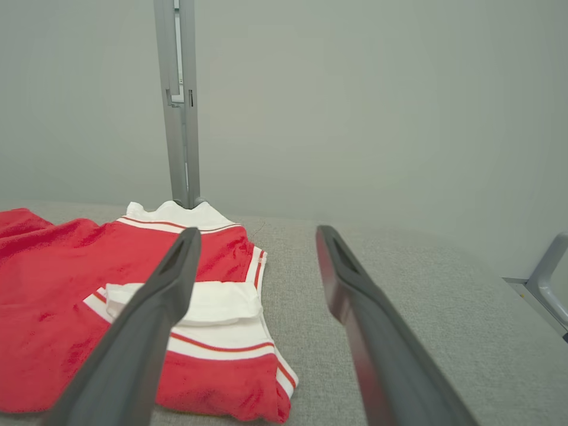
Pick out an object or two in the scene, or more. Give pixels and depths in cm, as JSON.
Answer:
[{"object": "grey post", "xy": [177, 100], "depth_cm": 57.0}]

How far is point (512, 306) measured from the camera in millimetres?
337

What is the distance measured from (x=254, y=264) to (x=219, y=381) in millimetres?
134

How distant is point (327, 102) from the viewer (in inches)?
23.77

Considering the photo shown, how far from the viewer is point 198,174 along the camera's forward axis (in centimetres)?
66.0

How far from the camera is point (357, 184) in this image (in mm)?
701

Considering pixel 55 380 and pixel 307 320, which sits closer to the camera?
pixel 55 380

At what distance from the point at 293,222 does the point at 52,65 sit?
0.57 meters

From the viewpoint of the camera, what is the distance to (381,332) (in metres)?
0.07

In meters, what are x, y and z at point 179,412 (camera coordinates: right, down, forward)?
(-0.068, 0.132, 0.183)

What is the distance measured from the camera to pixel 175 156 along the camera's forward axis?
621 mm

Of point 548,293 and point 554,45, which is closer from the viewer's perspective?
point 554,45

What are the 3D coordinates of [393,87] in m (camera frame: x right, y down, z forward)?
(0.215, -0.249, 0.601)

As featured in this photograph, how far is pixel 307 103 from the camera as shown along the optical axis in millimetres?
601

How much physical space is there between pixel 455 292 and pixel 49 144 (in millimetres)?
788

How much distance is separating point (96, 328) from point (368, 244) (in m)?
0.32

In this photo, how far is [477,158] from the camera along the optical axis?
69.7 centimetres
